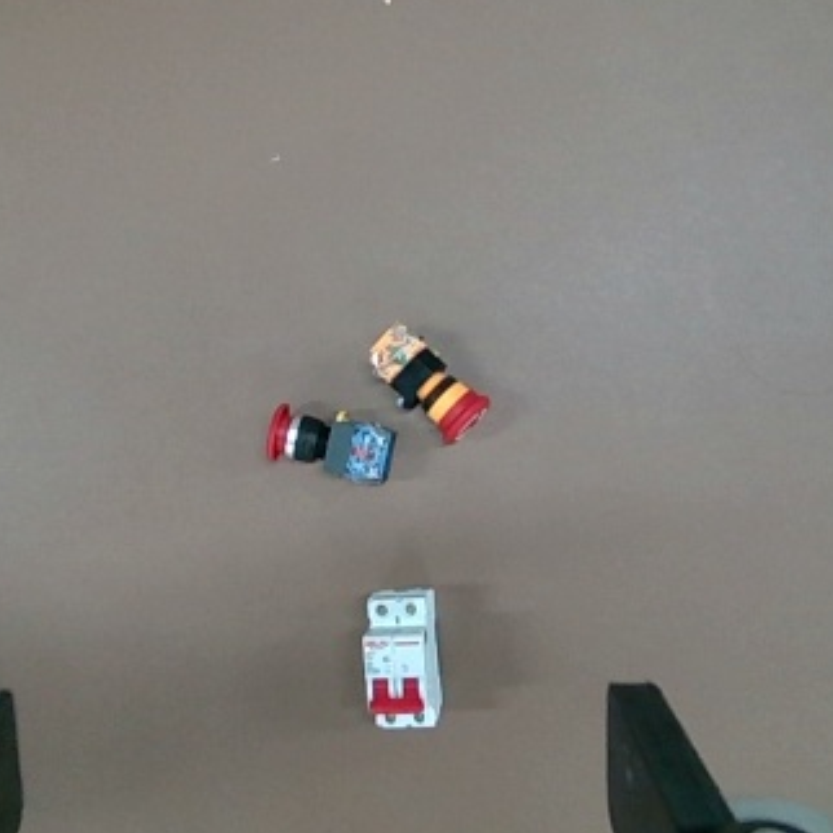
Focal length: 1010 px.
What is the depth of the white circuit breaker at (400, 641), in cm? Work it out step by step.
True size ≈ 7.7 cm
Opposite edges: (397, 592), (406, 729)
Size in pixels = √((406 − 397)² + (729 − 592)²) = 137 px
Distance = focal length × true size / size in pixels = 1010 × 7.7 / 137 = 56.8 cm
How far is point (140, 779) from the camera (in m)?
0.664
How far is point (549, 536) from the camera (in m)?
0.626
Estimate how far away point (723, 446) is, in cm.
61.2
